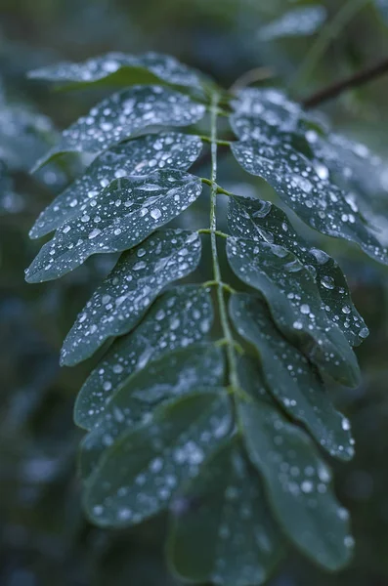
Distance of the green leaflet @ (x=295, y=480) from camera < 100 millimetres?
Nope.
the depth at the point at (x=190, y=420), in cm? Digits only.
18.2
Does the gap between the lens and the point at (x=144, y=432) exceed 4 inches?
Yep.
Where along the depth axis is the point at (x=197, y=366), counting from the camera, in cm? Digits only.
19.1
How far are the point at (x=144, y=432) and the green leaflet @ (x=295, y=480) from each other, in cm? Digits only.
3.0
